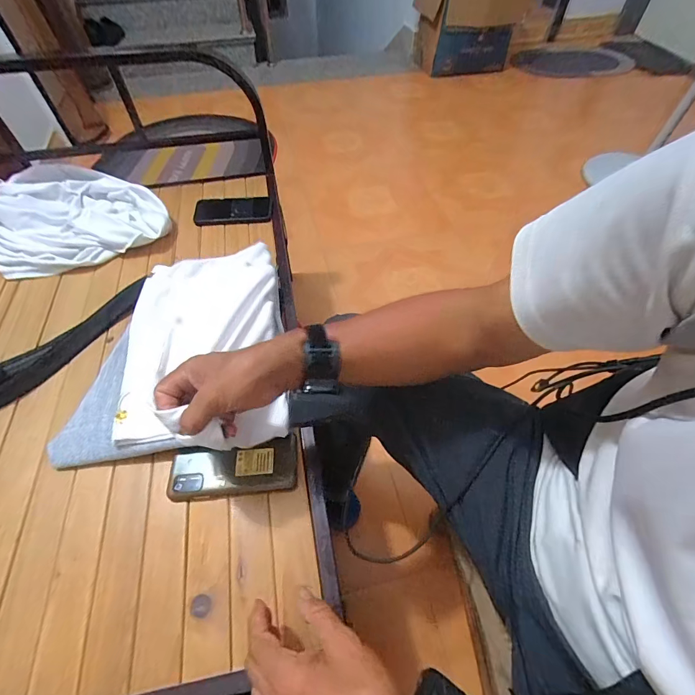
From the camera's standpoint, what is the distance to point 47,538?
43.6cm

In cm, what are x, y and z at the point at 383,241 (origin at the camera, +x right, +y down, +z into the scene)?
(12.9, -38.1, 131.3)

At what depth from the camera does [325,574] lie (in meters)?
0.41

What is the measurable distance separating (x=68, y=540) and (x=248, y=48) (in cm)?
250.3

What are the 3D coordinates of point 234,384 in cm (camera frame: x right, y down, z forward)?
(-10.6, 3.5, 34.3)

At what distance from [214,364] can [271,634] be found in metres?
0.24

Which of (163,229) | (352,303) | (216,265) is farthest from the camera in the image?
(352,303)

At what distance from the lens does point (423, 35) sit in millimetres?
2069

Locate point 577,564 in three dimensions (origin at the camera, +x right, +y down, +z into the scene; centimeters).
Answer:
(19.9, 18.8, 31.7)

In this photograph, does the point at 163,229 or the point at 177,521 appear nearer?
the point at 177,521

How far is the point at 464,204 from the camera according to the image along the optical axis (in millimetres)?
1376

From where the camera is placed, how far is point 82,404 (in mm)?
497

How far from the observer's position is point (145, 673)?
0.36 m

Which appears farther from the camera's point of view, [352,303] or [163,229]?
[352,303]

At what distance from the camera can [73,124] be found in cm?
159.6

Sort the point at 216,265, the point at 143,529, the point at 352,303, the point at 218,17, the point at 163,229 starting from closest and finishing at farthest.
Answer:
1. the point at 143,529
2. the point at 216,265
3. the point at 163,229
4. the point at 352,303
5. the point at 218,17

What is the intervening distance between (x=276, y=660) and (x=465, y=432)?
300mm

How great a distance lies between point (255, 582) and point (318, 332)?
29.2 centimetres

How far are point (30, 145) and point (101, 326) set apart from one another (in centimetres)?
158.1

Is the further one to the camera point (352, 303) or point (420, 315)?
point (352, 303)

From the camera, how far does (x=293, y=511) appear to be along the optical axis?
1.483 feet

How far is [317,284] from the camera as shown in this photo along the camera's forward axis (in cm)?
121.0

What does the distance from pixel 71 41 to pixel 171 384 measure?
216.7 cm
